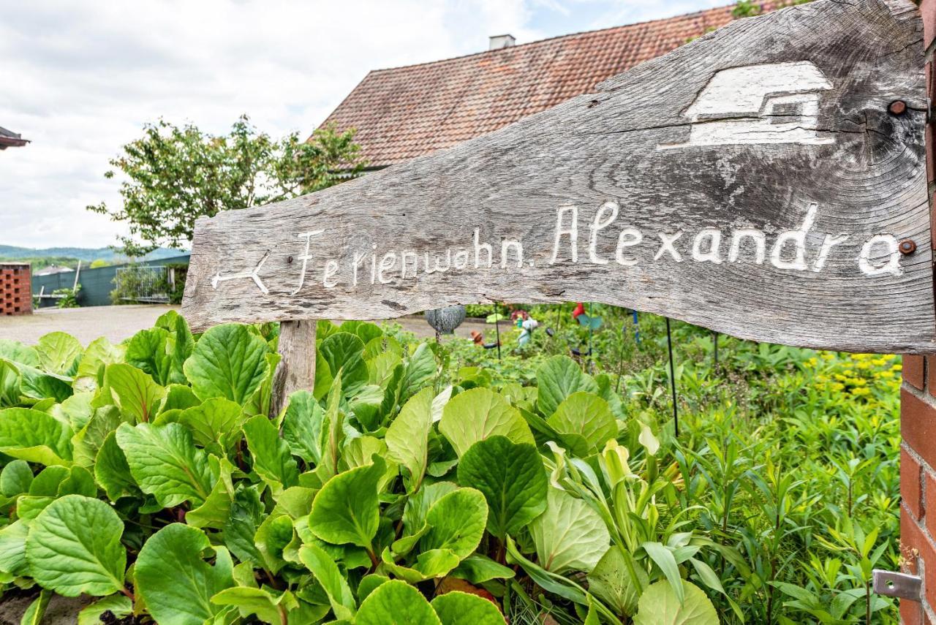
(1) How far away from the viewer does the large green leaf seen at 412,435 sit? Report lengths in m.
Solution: Approximately 1.19 m.
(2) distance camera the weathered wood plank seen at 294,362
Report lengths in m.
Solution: Approximately 1.57 m.
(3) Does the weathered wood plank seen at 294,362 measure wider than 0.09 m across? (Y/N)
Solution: N.
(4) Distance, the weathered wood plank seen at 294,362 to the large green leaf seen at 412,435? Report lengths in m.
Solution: Approximately 0.47 m.
